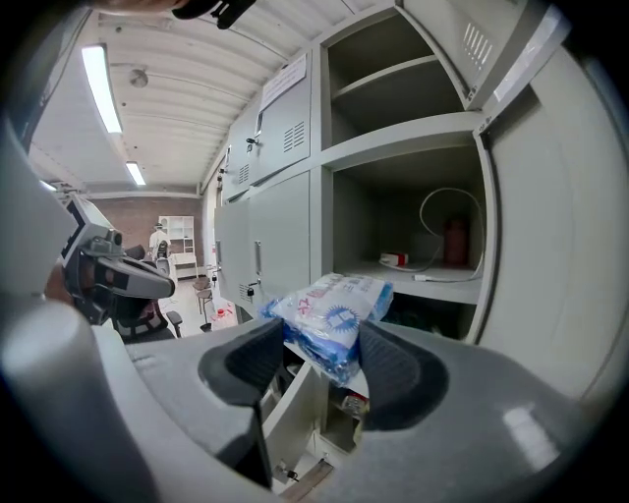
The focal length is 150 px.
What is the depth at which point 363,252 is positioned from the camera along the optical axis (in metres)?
0.48

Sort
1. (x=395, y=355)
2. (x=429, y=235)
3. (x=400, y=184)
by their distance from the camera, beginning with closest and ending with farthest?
(x=395, y=355), (x=400, y=184), (x=429, y=235)

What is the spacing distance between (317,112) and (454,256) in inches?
21.28

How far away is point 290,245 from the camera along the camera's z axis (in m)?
0.33

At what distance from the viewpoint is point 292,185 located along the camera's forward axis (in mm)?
316

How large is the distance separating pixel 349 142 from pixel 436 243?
17.99 inches

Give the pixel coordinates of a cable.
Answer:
(433,233)

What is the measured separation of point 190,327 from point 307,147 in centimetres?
292.2

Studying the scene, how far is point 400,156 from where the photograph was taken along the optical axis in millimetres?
195

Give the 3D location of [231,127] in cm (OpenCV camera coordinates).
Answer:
(-45.4, -63.5, 59.1)

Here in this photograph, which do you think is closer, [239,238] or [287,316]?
[287,316]

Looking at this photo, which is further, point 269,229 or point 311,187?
point 269,229

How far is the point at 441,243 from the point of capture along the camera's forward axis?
16.82 inches

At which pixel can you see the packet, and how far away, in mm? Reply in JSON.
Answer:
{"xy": [334, 309], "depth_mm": 103}

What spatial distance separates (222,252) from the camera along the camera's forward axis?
1.903 ft

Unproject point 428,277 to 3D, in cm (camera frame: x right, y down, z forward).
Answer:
(19.9, 5.5, 23.0)

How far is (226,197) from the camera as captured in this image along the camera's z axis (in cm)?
59.7

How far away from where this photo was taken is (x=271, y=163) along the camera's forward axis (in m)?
0.36

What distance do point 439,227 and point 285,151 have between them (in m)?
0.54
